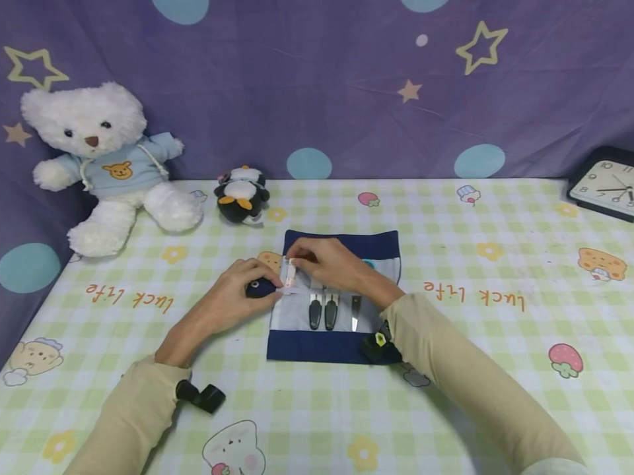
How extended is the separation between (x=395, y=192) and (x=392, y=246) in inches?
5.65

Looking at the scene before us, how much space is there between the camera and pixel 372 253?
1.616 feet

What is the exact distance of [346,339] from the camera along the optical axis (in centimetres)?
40.5

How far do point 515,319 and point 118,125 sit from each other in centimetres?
64.7

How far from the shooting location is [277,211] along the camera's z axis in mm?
568

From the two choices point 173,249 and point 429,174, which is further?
point 429,174

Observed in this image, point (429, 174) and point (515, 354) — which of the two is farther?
point (429, 174)

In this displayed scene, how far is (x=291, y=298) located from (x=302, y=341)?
7.1 centimetres

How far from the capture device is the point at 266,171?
608 mm

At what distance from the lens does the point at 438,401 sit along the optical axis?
1.211 ft

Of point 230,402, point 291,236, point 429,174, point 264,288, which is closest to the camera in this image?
point 230,402

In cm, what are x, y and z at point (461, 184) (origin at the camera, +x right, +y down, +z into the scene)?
(27.2, -11.1, 58.5)

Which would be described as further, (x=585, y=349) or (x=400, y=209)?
(x=400, y=209)

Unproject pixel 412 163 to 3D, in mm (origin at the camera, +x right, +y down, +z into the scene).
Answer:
(177, -152, 579)

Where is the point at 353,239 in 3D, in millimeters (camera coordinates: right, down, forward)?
(59, 4, 508)

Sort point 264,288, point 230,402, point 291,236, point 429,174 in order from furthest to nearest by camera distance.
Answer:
1. point 429,174
2. point 291,236
3. point 264,288
4. point 230,402

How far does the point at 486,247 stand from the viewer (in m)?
0.497

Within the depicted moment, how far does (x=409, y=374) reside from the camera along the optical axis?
39.2 centimetres

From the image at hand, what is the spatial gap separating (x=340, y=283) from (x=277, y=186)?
283 mm

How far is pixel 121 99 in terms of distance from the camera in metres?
0.475

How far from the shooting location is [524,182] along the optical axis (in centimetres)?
58.1

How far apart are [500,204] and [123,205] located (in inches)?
25.89

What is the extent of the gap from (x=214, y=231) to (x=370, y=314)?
11.91 inches
